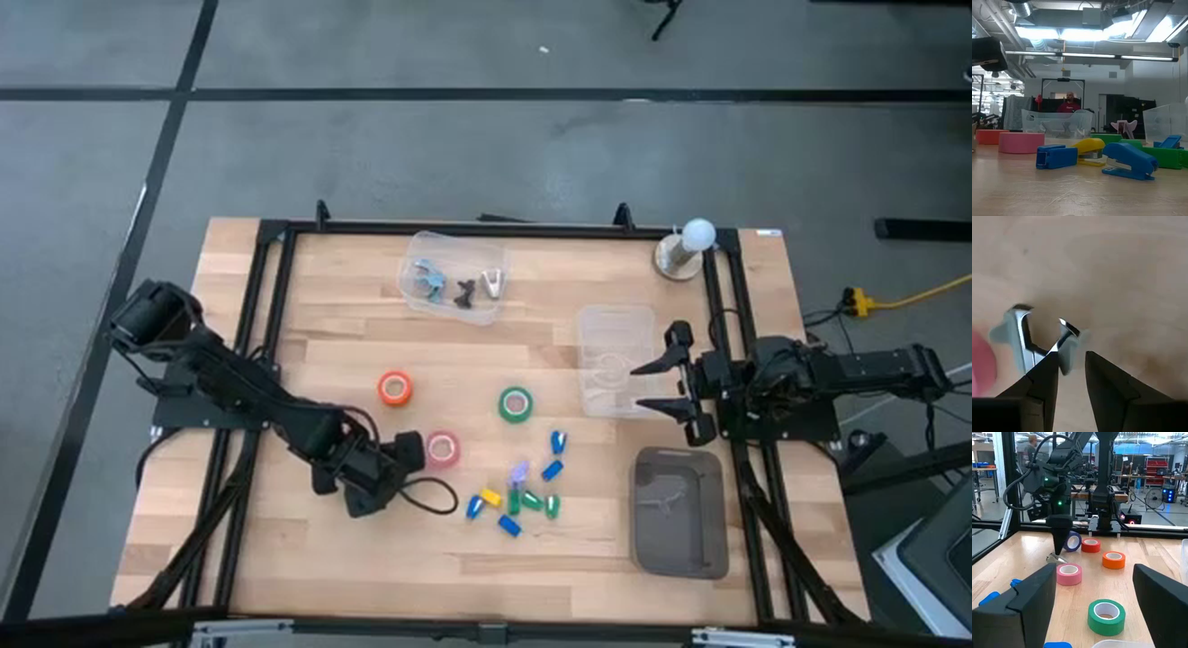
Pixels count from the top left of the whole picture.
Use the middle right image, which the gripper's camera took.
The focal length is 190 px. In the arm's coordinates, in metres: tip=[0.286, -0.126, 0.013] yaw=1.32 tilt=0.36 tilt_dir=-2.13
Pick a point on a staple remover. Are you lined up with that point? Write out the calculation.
Staple remover: at (1019, 340)
Spot straight below the gripper: (1076, 351)
Offset right in the image ≈ -0.039 m
Offset up in the image ≈ 0.003 m
Image right, in the arm's axes = (cos(yaw), sin(yaw)) = (cos(1.32), sin(1.32)) = (0.248, 0.969)
Image up, in the arm's axes = (-sin(yaw), cos(yaw)) = (-0.969, 0.248)
Move = offset right · image right + offset up · image up = -0.039 · (0.248, 0.969) + 0.003 · (-0.969, 0.248) = (-0.013, -0.037) m
Target = tip + move = (0.286, -0.126) + (-0.013, -0.037) = (0.273, -0.163) m
Length of the move = √((-0.013)² + (-0.037)²) = 0.039 m
Lined up (within 0.02 m)? 0.039 ≥ 0.02, so no
